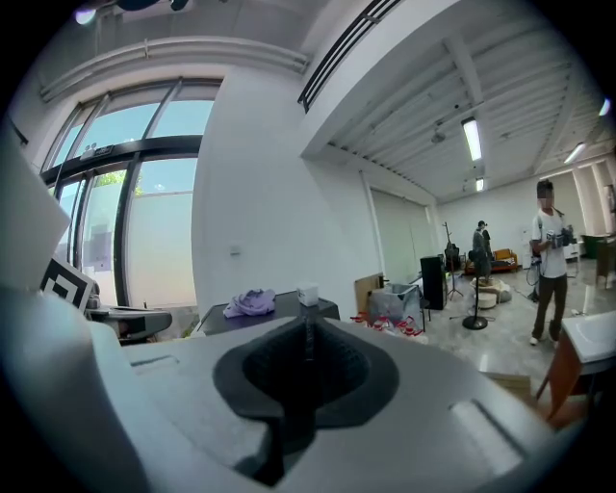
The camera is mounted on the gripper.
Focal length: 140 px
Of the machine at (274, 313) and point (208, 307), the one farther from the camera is point (208, 307).
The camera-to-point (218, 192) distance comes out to 4 feet.
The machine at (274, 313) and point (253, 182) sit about 4 feet from each other.
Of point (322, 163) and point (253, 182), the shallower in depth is point (253, 182).
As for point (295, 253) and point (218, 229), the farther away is point (295, 253).
